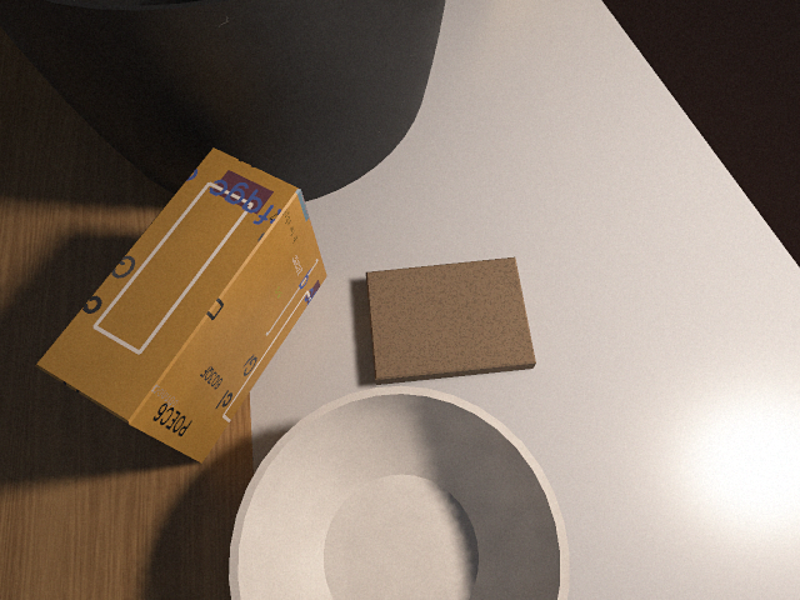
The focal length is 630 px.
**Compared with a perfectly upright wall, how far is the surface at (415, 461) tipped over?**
approximately 52°

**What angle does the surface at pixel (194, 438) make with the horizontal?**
approximately 90°

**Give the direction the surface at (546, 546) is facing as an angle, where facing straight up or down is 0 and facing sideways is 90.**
approximately 69°

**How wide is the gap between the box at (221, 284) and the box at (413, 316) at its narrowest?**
approximately 1.8 centimetres

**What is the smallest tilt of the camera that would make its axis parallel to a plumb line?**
approximately 24°

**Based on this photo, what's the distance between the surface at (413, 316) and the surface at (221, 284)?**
approximately 9.1 centimetres

